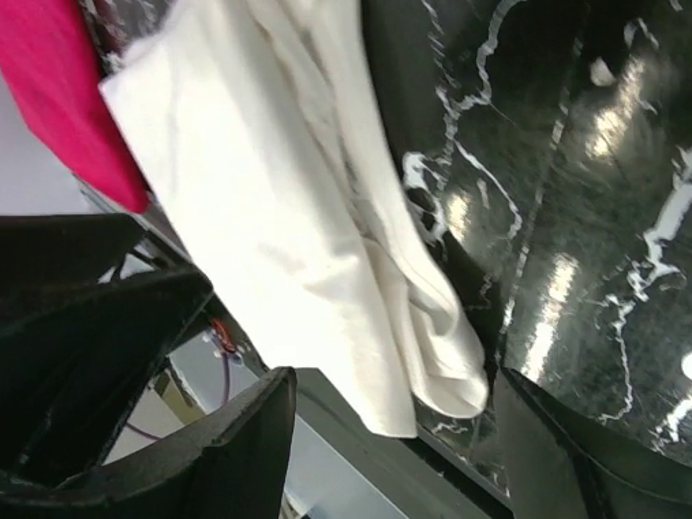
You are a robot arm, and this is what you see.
Report the distance the white cloth located at <244, 107> lies ahead of the fingertips along the gripper's heading. In cm, please. Use a full sentence. In the gripper's forward direction, the gap from the tips to the white cloth located at <244, 107> measures 12.4cm.
L/R offset to the white cloth located at <244, 107> from the tips? In cm, please. Use a full sentence. With respect to the gripper tips, the lateral displacement of the white cloth located at <244, 107> is 6.2cm left.
